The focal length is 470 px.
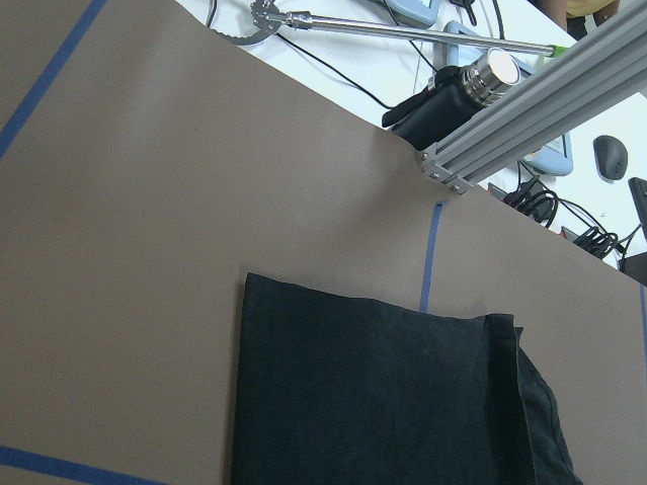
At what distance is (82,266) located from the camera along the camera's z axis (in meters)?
0.35

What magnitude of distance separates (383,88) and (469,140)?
0.28 meters

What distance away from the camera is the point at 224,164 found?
43.4 centimetres

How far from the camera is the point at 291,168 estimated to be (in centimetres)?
46.9

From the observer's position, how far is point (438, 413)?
457mm

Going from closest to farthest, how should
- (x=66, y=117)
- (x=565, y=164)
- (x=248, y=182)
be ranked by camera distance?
(x=66, y=117) < (x=248, y=182) < (x=565, y=164)

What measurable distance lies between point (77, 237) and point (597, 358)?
61.9cm

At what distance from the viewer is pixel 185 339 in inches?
14.45

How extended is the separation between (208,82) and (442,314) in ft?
1.10

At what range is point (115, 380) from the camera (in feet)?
1.10

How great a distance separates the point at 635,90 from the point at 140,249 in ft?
1.40

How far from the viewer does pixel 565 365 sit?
0.58 metres

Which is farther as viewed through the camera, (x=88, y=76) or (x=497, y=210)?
(x=497, y=210)

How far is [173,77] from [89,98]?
0.08m

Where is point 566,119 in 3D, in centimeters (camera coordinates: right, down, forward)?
(22.7, -11.5, 44.0)

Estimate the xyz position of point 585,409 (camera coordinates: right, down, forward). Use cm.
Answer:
(31.8, 20.3, 56.8)

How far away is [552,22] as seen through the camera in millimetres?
1076

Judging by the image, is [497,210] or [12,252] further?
[497,210]

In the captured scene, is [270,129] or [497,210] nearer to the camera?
[270,129]

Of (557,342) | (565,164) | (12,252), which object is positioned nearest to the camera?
(12,252)

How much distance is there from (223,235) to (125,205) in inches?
3.24

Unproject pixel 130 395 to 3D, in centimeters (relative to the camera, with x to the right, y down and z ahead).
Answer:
(-13.8, 10.9, 33.6)

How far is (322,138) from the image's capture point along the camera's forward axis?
501 mm
